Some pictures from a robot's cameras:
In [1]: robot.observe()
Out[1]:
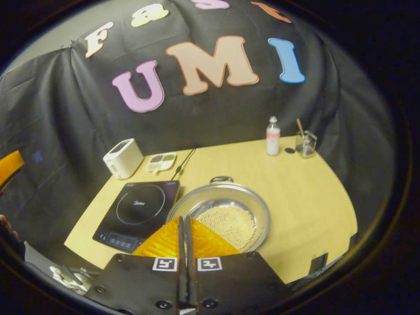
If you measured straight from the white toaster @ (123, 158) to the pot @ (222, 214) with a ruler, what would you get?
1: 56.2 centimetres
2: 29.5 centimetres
1
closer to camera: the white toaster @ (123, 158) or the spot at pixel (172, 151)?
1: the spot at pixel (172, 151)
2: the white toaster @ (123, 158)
2
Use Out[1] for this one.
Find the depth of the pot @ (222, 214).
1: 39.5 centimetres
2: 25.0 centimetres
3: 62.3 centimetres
1
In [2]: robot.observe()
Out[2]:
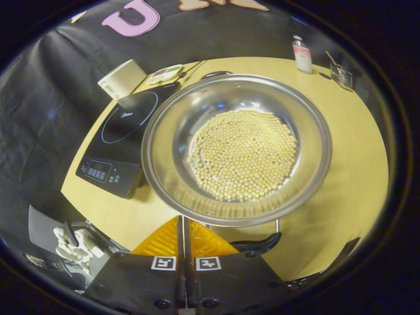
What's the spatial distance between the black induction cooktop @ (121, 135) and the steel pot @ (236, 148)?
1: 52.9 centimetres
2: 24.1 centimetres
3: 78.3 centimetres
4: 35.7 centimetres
2
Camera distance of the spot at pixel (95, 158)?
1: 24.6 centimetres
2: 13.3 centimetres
1
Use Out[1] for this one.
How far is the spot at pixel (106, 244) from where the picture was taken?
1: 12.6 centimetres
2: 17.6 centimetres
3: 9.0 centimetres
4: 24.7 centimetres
4
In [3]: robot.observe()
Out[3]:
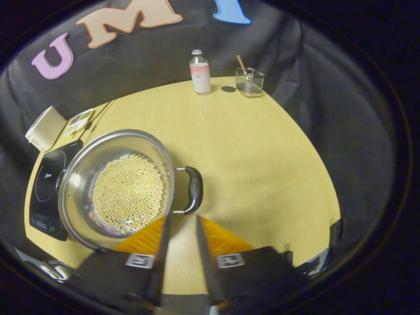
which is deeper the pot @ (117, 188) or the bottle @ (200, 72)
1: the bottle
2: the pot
1
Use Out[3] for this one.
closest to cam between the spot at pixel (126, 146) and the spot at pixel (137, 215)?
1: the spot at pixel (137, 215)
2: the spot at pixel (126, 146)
1
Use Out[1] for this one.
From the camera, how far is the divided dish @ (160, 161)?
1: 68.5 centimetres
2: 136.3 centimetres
1
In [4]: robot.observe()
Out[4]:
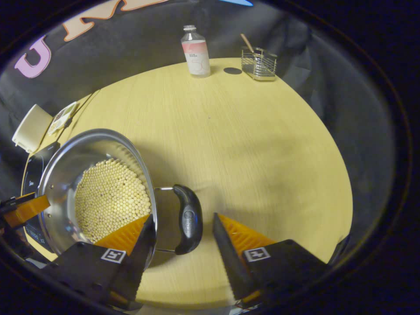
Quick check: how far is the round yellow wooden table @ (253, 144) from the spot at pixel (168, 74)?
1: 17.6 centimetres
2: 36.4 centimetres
2
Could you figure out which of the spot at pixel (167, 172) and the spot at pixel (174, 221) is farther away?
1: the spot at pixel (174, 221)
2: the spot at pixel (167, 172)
2
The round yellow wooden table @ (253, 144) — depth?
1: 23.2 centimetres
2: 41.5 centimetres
1
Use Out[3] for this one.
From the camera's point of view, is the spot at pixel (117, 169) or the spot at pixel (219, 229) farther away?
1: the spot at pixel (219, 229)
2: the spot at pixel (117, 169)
2
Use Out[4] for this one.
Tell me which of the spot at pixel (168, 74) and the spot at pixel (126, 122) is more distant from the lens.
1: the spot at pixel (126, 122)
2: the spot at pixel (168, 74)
2
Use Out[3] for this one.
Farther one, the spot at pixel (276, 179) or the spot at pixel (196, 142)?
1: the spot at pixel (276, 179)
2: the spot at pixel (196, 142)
2
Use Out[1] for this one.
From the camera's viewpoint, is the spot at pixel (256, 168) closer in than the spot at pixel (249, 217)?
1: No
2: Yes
1
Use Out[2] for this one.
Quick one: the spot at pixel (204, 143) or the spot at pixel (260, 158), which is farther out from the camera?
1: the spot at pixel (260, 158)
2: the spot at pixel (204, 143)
2
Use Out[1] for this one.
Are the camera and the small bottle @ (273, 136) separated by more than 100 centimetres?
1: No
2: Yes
1
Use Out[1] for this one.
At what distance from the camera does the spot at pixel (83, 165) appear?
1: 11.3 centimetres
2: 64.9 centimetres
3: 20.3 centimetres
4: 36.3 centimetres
2
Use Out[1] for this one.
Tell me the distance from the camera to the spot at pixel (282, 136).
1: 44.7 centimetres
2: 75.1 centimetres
2
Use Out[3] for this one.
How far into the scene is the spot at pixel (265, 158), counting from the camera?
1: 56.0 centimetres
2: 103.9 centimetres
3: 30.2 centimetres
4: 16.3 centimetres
3
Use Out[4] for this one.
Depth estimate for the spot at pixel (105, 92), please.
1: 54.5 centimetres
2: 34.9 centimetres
2
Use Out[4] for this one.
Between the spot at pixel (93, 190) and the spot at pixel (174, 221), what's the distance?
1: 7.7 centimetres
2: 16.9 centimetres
2
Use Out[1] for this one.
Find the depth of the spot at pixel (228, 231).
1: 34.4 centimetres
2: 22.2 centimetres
1
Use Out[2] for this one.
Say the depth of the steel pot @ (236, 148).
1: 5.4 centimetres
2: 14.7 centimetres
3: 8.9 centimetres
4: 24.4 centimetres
4
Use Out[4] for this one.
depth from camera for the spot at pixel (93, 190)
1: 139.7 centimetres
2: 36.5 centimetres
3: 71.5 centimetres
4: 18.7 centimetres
4
